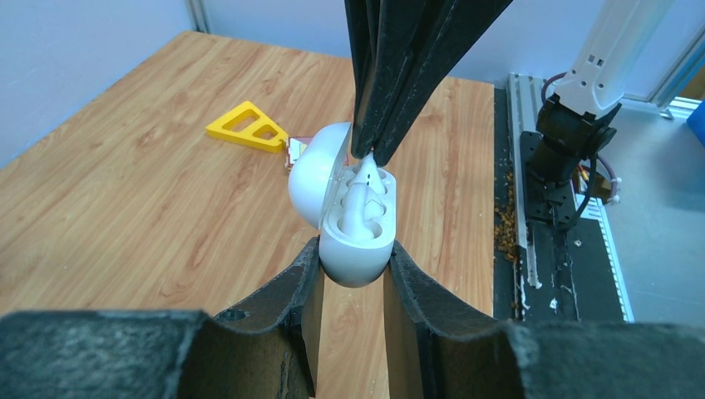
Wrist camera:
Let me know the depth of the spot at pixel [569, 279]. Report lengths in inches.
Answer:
Estimated at 17.6 inches.
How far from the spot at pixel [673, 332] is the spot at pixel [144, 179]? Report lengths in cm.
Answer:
approx 59.6 centimeters
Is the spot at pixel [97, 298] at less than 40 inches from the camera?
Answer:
Yep.
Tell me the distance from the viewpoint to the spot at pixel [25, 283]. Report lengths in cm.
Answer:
40.7 centimeters.
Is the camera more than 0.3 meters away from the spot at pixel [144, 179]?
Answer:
Yep.
